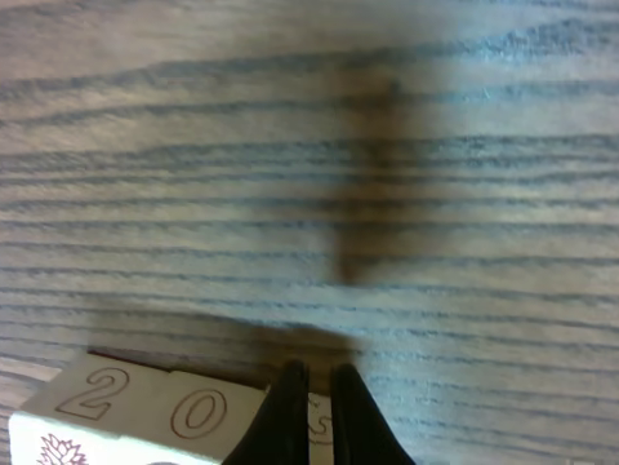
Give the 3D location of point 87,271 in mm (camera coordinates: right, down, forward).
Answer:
(-67, 12, 130)

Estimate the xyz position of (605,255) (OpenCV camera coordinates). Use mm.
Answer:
(75, 6, 102)

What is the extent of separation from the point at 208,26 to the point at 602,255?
114 mm

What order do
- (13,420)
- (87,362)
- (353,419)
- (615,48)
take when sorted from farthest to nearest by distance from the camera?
(87,362) > (13,420) > (615,48) > (353,419)

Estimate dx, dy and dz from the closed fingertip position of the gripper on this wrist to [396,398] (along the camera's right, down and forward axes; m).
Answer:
(0.021, 0.015, 0.030)

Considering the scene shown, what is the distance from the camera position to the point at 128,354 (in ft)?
0.450

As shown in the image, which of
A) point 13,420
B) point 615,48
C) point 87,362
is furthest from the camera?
point 87,362

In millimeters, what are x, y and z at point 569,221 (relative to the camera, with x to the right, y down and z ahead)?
(65, -3, 101)

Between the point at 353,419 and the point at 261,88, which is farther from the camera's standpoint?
the point at 261,88

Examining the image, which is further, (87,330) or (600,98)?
(87,330)

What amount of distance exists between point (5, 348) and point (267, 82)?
126 millimetres

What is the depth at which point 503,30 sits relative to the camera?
0.092m

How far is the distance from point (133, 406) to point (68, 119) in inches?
3.18

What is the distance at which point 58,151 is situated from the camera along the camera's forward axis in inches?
4.75

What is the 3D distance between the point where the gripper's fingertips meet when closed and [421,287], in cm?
3.7

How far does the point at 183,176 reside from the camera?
0.380ft

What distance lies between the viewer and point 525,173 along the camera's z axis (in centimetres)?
10.0

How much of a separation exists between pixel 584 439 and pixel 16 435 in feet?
0.516

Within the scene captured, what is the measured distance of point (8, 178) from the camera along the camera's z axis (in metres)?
0.126

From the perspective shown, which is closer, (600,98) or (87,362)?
(600,98)

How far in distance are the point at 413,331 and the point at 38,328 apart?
0.120m

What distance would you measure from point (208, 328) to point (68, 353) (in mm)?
51

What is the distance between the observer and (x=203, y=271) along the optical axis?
123 millimetres

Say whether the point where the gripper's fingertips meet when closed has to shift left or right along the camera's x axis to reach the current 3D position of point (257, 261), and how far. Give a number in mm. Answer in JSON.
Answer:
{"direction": "left", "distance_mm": 20}

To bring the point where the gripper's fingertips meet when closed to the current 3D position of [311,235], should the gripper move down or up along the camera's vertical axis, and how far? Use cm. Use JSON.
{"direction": "up", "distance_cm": 3.3}

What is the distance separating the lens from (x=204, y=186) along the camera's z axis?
116 mm

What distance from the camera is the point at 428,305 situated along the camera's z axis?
11.4cm
